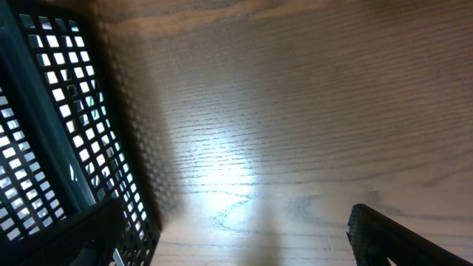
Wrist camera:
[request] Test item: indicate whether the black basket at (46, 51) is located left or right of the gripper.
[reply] It's left for the black basket at (46, 51).
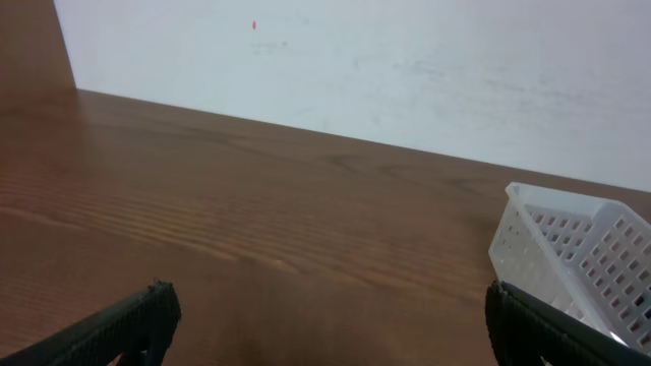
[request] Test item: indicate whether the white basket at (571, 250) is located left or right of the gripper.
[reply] It's right for the white basket at (571, 250).
